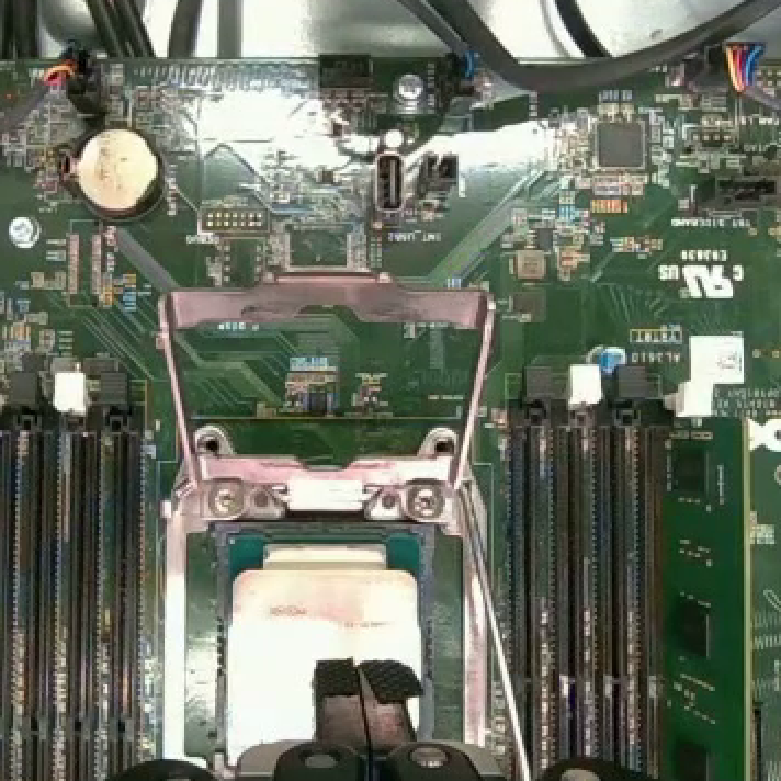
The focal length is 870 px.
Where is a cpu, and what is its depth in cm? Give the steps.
Position in the image: (317, 624)
Edge pixels: (224, 651), (422, 651)
Span in pixels = 422 - 224 = 198 px
Physical span ≈ 4.5 cm
Distance = focal length × physical span / span in pixels = 870 × 4.5 / 198 = 19.8 cm
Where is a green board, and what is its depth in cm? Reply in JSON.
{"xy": [270, 161], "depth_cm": 21.4}
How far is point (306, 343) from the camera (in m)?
0.211
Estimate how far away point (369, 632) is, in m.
0.191
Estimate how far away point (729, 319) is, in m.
0.210
